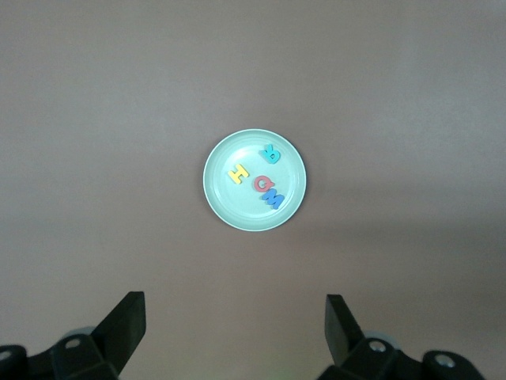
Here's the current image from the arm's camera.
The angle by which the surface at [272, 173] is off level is 1 deg.
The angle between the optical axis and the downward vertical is 8 deg.
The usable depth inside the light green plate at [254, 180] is 2.0 centimeters.
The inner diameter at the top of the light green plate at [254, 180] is 18.7 centimeters.
